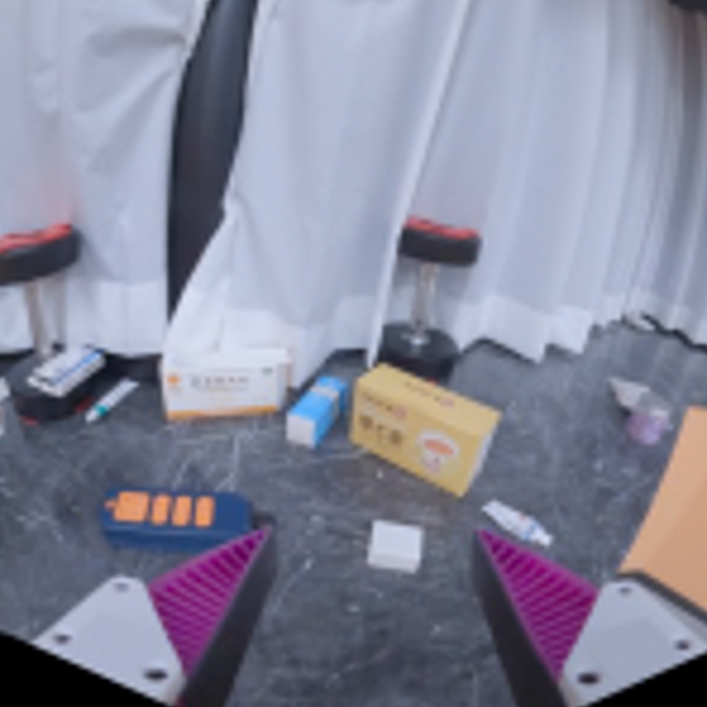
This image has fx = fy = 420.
What is the distance between the camera and pixel 231,470?
Answer:
It's roughly 0.491 m from the lens.
Looking at this photo, what's the depth of pixel 489,121?
Answer:
Depth: 0.631 m.
Please report the distance between the lens and pixel 265,198.
Answer:
I'd estimate 0.520 m.
Find the depth of pixel 312,441.
Answer:
I'd estimate 0.548 m.
closer one? pixel 475,312 / pixel 78,365
Answer:
Pixel 78,365, I think.
Can you tell how far pixel 384,561 is from the camera?
Answer:
It's roughly 0.380 m from the lens.
